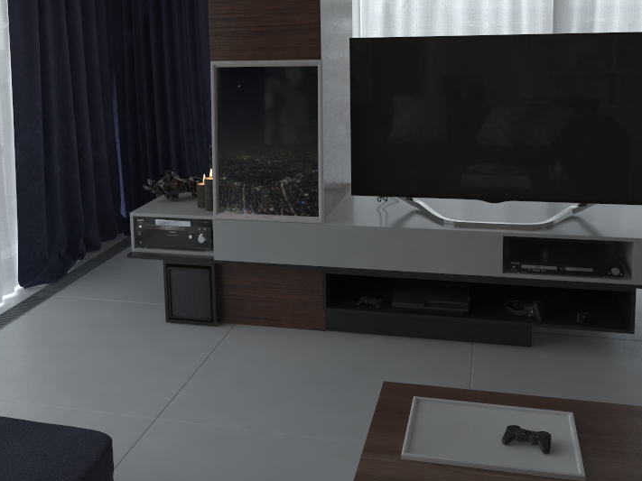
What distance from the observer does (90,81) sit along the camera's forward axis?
15.4 ft

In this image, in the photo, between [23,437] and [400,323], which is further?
[400,323]

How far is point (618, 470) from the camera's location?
194cm

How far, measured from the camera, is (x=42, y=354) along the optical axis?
3.40 metres

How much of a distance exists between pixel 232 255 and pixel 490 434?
5.73ft

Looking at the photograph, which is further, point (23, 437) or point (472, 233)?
point (472, 233)

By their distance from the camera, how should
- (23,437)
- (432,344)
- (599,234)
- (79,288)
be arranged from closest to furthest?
1. (23,437)
2. (599,234)
3. (432,344)
4. (79,288)

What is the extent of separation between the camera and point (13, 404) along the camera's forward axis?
9.73 feet

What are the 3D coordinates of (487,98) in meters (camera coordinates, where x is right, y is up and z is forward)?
(0.70, 0.60, 3.36)

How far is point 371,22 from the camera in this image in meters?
4.69

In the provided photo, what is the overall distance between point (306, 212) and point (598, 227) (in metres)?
1.19

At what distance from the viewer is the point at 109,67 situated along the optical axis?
4.98m

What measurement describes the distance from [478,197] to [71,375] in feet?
6.02

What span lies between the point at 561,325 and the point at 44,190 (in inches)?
106

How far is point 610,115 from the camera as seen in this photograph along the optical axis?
328cm

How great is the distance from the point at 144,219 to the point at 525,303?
173 centimetres

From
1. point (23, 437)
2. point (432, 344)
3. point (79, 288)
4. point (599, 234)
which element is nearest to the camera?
point (23, 437)

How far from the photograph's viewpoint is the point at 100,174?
193 inches

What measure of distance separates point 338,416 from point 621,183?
59.6 inches

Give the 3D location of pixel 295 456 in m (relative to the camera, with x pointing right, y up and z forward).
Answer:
(-0.08, -0.68, 2.65)

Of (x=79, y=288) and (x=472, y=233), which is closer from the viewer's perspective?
(x=472, y=233)

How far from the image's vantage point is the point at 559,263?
3.29 meters

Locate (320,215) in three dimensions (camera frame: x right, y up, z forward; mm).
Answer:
(-5, 110, 3443)
